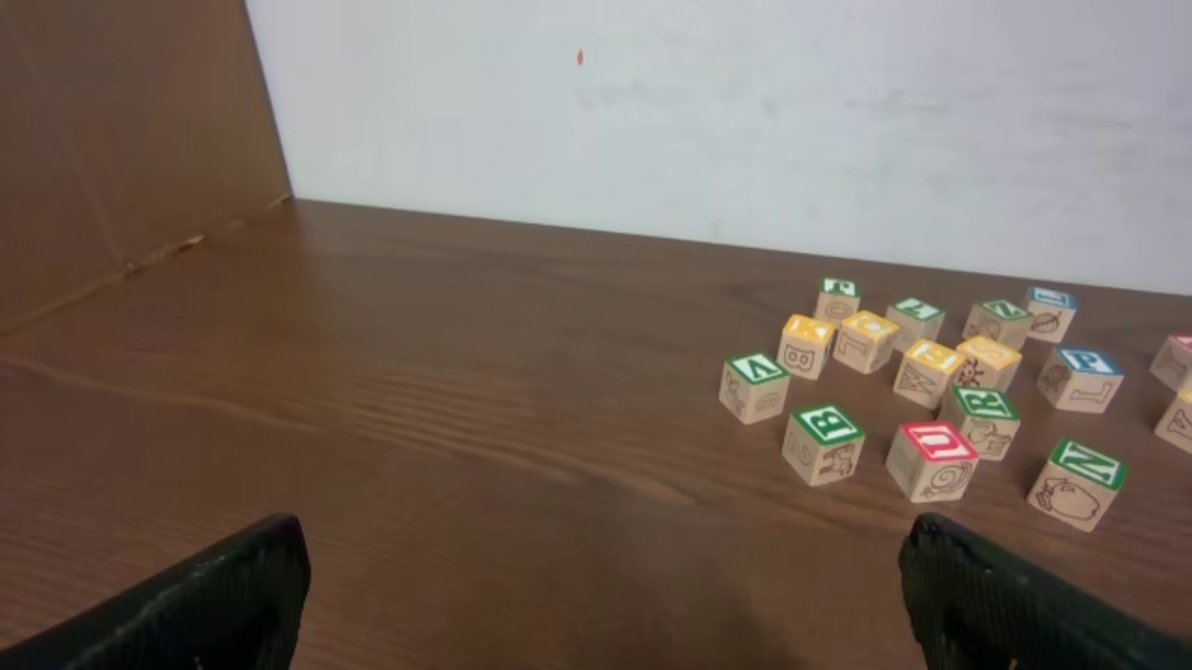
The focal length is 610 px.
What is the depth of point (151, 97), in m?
0.530
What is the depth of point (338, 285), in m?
0.524
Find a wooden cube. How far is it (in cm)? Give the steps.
Pixel: (826, 436)
Edges: (783, 453), (863, 435)
Size in the image = sqrt((863 - 783)^2 + (453 - 435)^2) = 82 px
True size: about 4.4 cm
Depth = focal length * true size / size in the image = 610 * 4.4 / 82 = 32.7 cm
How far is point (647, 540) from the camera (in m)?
0.299
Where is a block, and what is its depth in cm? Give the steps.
Pixel: (1083, 477)
Edges: (1059, 520), (1094, 450)
Size in the image = sqrt((1094 - 1059)^2 + (520 - 450)^2) = 78 px
True size: about 4.0 cm
Depth = focal length * true size / size in the image = 610 * 4.0 / 78 = 31.3 cm
